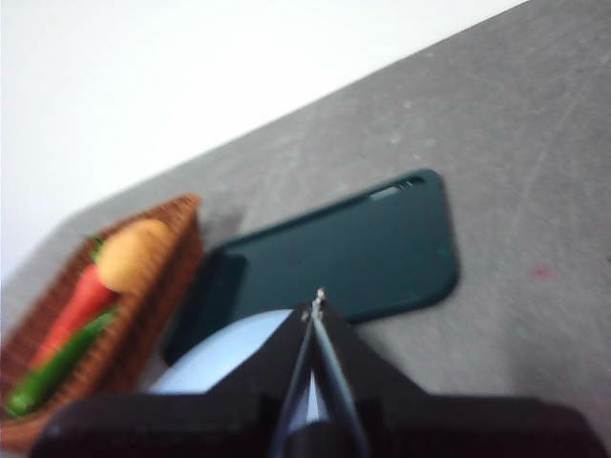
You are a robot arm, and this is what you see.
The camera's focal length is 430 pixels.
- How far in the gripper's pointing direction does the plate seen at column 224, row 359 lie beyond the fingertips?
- 153 millimeters
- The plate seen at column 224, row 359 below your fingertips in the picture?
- yes
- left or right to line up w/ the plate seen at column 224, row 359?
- left
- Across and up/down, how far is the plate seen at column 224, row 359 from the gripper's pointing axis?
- left 66 millimeters, down 139 millimeters
